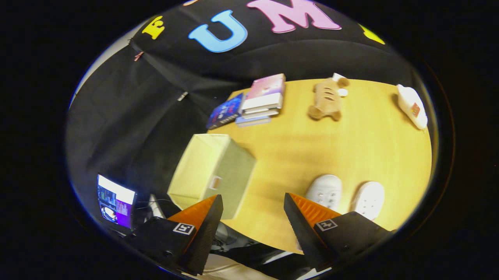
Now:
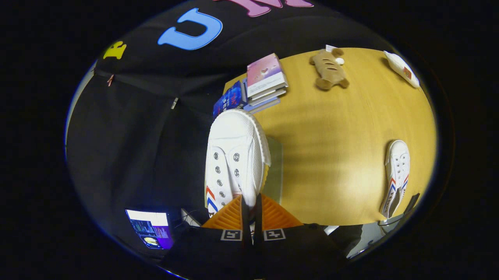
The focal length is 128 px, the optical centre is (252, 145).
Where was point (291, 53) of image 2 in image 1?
[300, 77]
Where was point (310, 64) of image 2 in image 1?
[313, 91]
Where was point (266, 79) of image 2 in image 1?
[263, 96]
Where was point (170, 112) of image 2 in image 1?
[175, 103]
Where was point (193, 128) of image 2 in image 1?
[189, 125]
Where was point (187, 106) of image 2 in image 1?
[193, 102]
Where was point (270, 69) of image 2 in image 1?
[272, 88]
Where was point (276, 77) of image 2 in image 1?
[272, 97]
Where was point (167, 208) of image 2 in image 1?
[138, 188]
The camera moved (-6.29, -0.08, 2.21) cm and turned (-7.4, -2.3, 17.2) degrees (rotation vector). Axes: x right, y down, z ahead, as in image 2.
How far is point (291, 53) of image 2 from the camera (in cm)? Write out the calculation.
In image 1: (300, 77)
Lens distortion: too large to triangulate
Estimated depth ≈ 50.0 cm
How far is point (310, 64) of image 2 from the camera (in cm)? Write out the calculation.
In image 1: (313, 91)
Lens distortion: too large to triangulate
Estimated depth ≈ 41.6 cm
